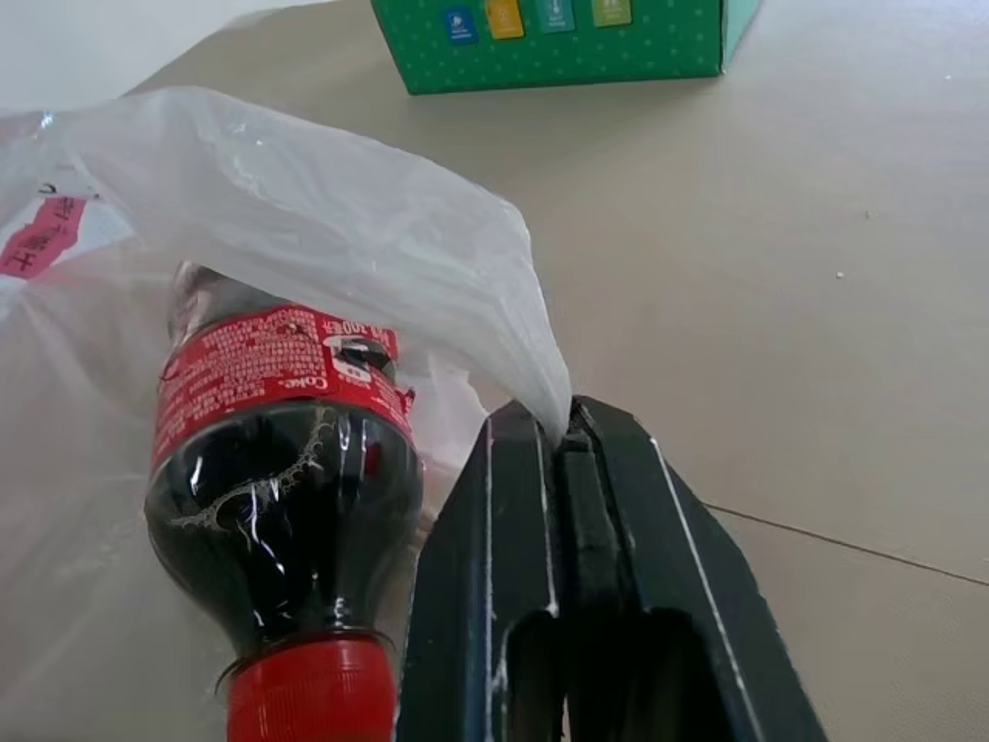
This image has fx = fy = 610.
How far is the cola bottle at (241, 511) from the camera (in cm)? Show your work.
Real size: about 5.4 cm
Edge pixels: (146, 500), (413, 533)
Size in the image = sqrt((413 - 146)^2 + (533 - 500)^2) = 269 px
Depth = focal length * real size / size in the image = 610 * 5.4 / 269 = 12.2 cm
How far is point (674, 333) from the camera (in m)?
0.18
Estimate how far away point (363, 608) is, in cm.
11.2
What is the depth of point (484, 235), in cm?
11.4
